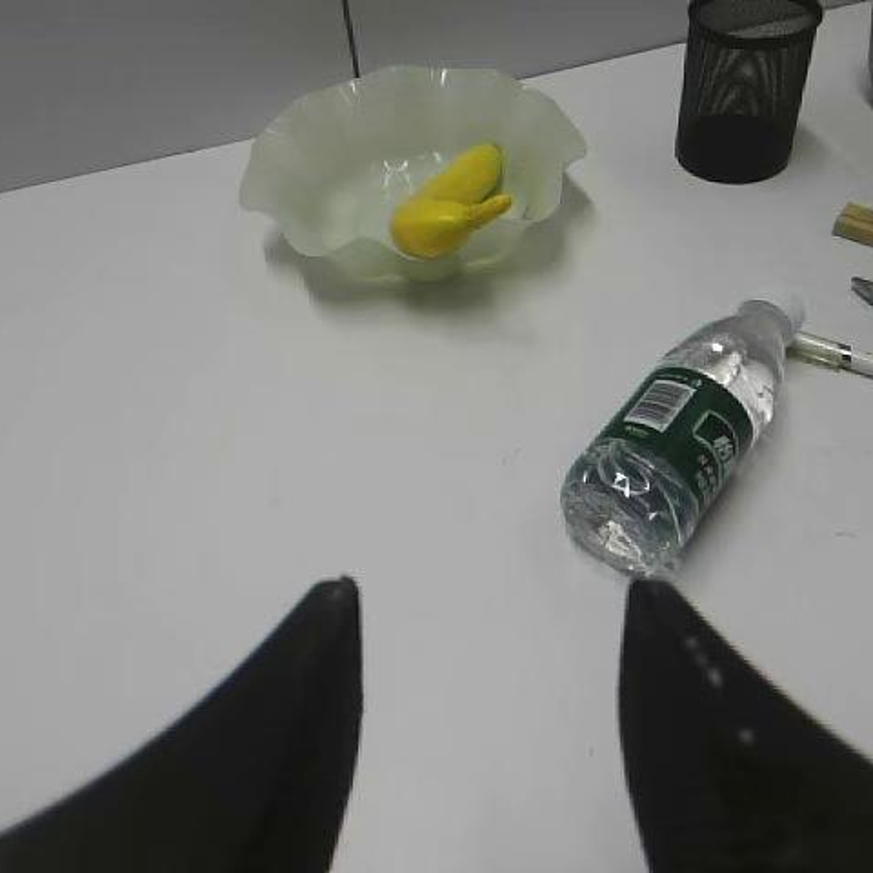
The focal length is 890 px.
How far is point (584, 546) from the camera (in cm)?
41.8
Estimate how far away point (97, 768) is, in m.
0.366
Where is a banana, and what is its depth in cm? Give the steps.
Pixel: (428, 228)
Edges: (450, 200), (453, 249)
Span in the image = sqrt((453 - 450)^2 + (249 - 200)^2) = 49 px
True span: about 2.6 cm
Depth = focal length * true span / span in the image = 890 * 2.6 / 49 = 47.2 cm
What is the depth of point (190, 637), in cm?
40.3
